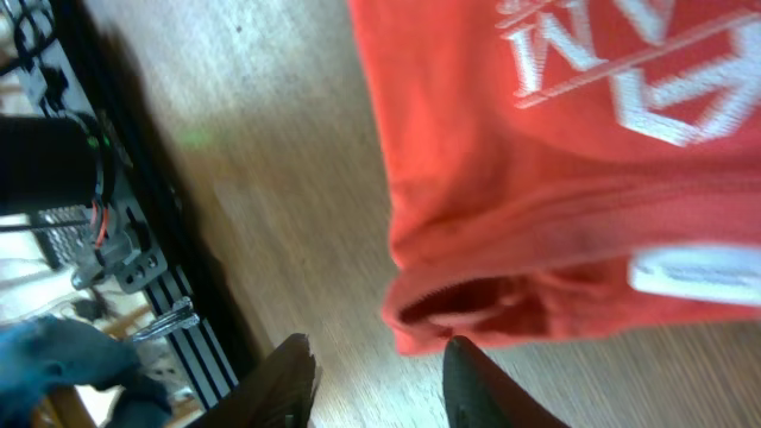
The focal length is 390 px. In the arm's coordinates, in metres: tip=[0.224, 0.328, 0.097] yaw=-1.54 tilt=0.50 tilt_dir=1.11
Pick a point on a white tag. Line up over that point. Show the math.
White tag: at (702, 272)
Spot straight below the gripper: (437, 286)
Gap right in the picture ≈ 0.077 m
Gap up in the picture ≈ 0.014 m
Picture right, in the arm's axes = (cos(yaw), sin(yaw)) = (cos(-1.54), sin(-1.54)) = (0.031, -1.000)
Picture up, in the arm's axes = (-sin(yaw), cos(yaw)) = (1.000, 0.031)
Move = gap right × picture right + gap up × picture up = 0.077 × (0.031, -1.000) + 0.014 × (1.000, 0.031) = (0.016, -0.077) m
Goal = tip + move = (0.224, 0.328) + (0.016, -0.077) = (0.240, 0.251) m
Length of the move = √(0.016² + (-0.077)²) = 0.079 m
Already lined up (within 0.02 m)? 0.079 ≥ 0.02, so no
